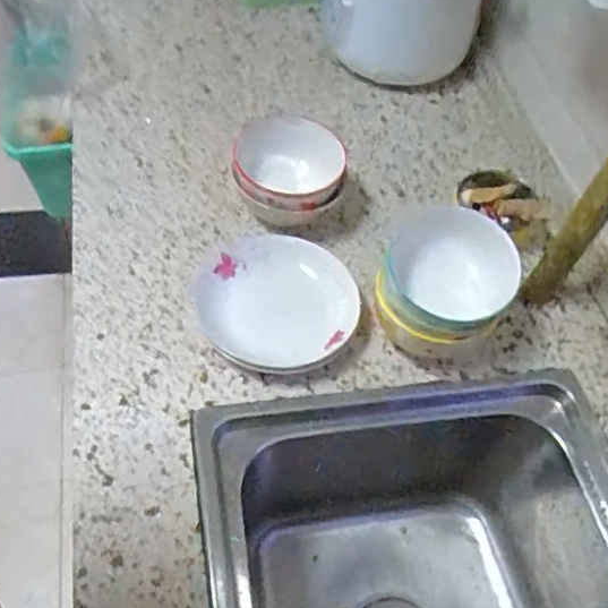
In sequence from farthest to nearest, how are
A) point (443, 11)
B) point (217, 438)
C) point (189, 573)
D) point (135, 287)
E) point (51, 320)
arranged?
point (51, 320) → point (443, 11) → point (135, 287) → point (217, 438) → point (189, 573)

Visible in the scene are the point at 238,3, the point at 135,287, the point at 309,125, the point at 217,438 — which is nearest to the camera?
the point at 217,438

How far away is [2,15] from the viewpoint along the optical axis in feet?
3.246

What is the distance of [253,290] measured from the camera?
689 millimetres

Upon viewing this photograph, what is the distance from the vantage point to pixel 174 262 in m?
0.720

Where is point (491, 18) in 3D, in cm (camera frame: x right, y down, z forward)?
(23.7, -35.9, 87.1)

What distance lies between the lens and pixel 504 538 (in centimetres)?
74.9

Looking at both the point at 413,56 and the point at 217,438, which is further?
the point at 413,56

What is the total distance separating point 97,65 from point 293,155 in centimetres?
34.7

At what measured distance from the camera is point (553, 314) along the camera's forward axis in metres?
0.732

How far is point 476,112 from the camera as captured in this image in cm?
94.9

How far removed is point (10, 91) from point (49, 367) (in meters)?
0.784

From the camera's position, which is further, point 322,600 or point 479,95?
point 479,95

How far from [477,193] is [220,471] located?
44.4cm

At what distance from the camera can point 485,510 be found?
754 millimetres

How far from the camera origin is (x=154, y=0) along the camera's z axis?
1040 millimetres

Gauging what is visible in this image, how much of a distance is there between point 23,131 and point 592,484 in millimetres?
842

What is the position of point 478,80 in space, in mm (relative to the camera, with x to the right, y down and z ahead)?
(242, -308, 949)

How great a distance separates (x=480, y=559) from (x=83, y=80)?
813 millimetres

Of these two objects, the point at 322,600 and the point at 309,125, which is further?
the point at 309,125

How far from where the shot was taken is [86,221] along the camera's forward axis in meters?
0.745

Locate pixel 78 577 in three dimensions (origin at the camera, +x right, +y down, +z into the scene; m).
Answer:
(-0.185, 0.224, 0.495)

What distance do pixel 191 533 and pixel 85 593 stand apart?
3.85 inches
